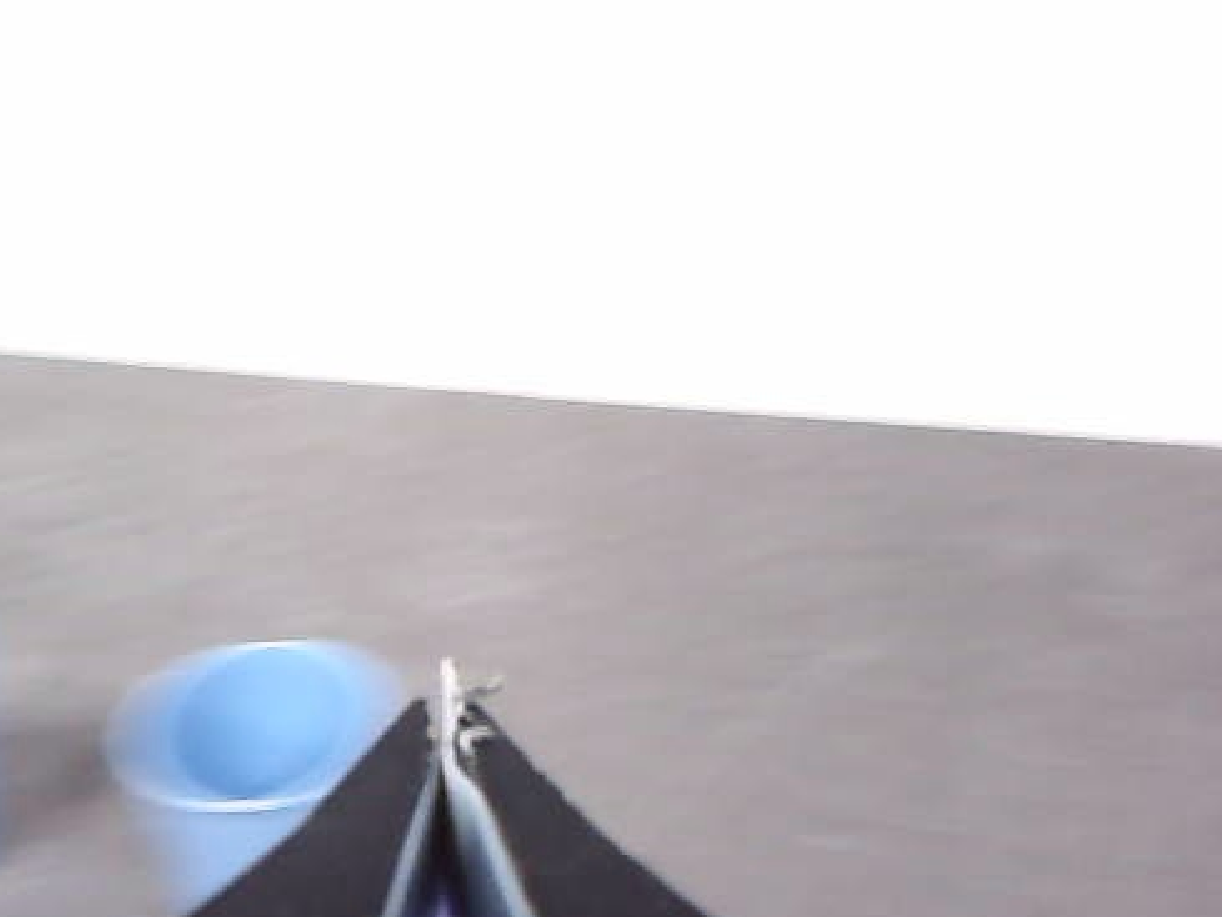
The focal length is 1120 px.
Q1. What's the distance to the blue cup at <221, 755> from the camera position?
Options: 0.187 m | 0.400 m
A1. 0.400 m

